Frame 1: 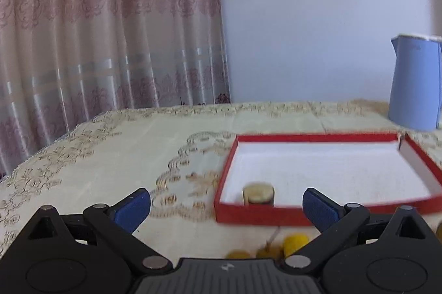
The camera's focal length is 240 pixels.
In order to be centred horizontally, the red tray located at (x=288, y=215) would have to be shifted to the left.
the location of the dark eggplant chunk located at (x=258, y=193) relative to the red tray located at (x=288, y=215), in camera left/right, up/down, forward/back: 3 cm to the left, 2 cm up and 2 cm forward
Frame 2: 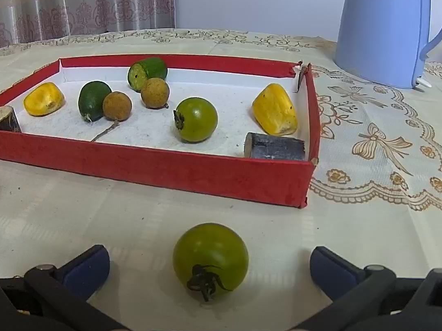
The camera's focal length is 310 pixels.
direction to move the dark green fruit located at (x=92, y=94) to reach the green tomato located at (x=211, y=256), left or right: right
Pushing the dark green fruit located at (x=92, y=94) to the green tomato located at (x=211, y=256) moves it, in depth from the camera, closer
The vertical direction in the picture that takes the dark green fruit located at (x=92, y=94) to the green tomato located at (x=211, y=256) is down.
